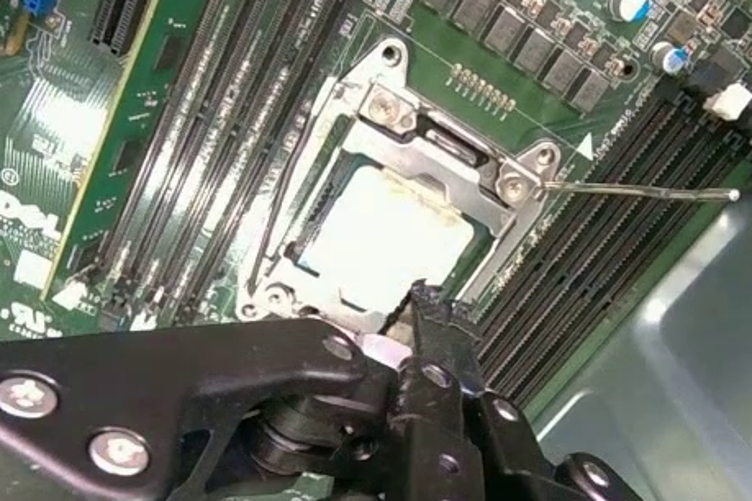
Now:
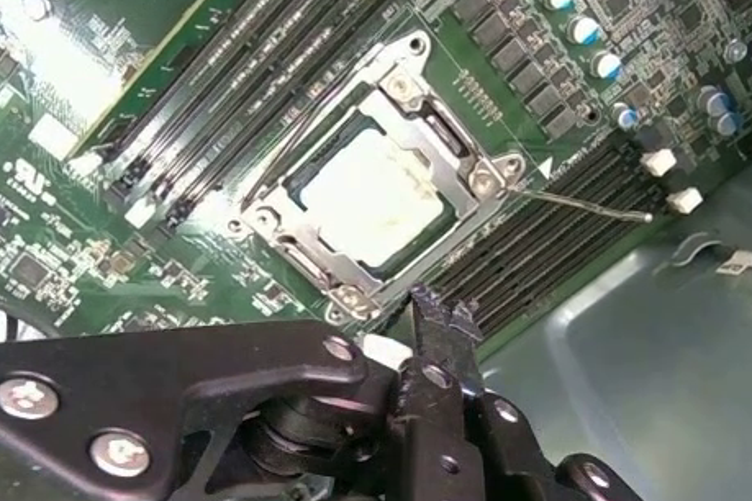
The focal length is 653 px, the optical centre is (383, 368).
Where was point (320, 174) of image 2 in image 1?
[322, 231]
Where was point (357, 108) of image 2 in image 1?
[342, 148]
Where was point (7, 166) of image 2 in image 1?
[4, 313]
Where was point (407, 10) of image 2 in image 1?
[367, 18]
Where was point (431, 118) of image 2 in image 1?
[431, 133]
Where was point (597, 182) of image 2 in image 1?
[655, 146]
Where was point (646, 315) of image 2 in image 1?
out of view
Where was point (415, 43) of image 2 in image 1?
[388, 52]
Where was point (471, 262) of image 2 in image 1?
[525, 279]
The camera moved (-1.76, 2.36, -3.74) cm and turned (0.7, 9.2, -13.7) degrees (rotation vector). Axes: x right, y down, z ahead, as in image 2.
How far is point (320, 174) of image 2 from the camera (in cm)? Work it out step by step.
Match in image 1: (322, 231)
Lens distortion: small
Without the rotation = (322, 231) rotated by (-0.7, -9.2, 13.7) degrees = (250, 213)
Parallax in x = 250 - 320 = -70 px
Pixels from centre = 250 - 383 = -133 px
Depth = (focal length * move right - pixels from centre * move ahead) / parallax = (653 * (-1.76) - (-133) * (-3.74)) / (-70) = (-1149.28 - 497.42) / (-70) = -1646.7 / (-70) = 23.5 cm
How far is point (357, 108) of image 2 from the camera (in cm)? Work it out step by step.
Match in image 1: (342, 148)
Lens distortion: small
Without the rotation = (342, 148) rotated by (-0.7, -9.2, 13.7) degrees = (290, 137)
Parallax in x = 290 - 357 = -67 px
Pixels from centre = 290 - 383 = -93 px
Depth = (focal length * move right - pixels from centre * move ahead) / parallax = (653 * (-1.76) - (-93) * (-3.74)) / (-67) = (-1149.28 - 347.82) / (-67) = -1497.1 / (-67) = 22.3 cm
